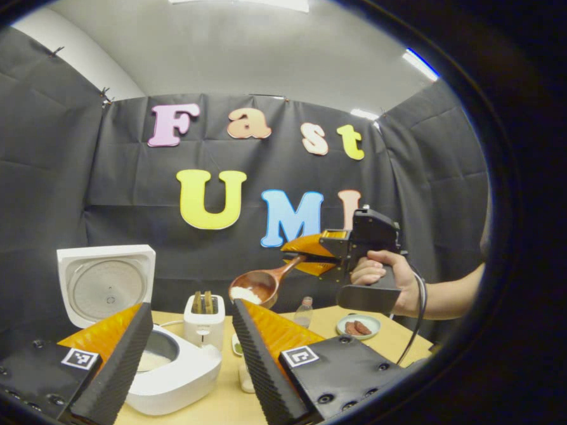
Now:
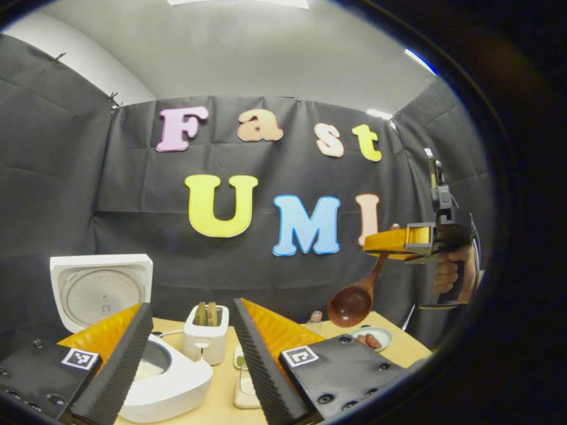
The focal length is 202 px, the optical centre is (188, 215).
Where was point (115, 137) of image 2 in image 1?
[106, 132]
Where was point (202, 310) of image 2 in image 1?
[198, 299]
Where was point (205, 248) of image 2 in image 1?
[195, 240]
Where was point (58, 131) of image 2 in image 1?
[52, 125]
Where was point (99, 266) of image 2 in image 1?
[107, 257]
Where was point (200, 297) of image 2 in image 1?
[193, 288]
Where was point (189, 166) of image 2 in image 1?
[181, 161]
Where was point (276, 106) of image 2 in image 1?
[265, 106]
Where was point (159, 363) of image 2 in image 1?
[165, 353]
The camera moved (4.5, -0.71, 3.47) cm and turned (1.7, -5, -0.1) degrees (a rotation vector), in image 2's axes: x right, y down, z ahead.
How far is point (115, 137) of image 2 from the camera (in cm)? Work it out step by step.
In image 1: (106, 132)
Lens distortion: too large to triangulate
Estimated depth ≈ 116.4 cm
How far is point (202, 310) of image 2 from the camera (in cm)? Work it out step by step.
In image 1: (198, 299)
Lens distortion: too large to triangulate
Estimated depth ≈ 60.0 cm
